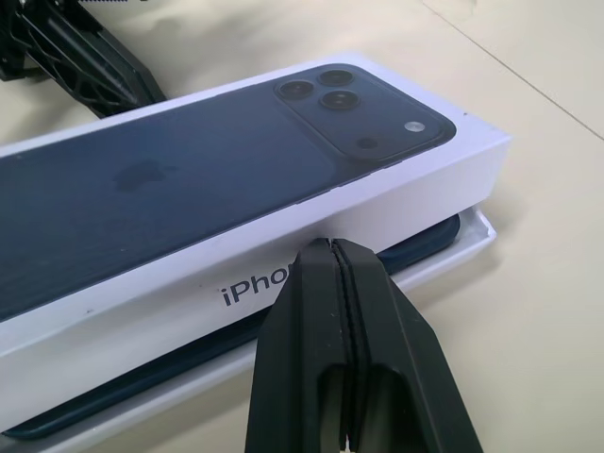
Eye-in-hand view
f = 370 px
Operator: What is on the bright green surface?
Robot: The surface is cream; an iPhone box
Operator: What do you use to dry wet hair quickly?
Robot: A hair dryer
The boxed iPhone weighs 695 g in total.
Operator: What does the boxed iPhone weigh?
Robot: 695 g
Operator: Let me know the depth of the white box at pixel x=479, y=229. (Unit: cm) Leave out the unit.
Robot: 13.3
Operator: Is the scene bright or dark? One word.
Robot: Bright
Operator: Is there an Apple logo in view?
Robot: Yes, there is
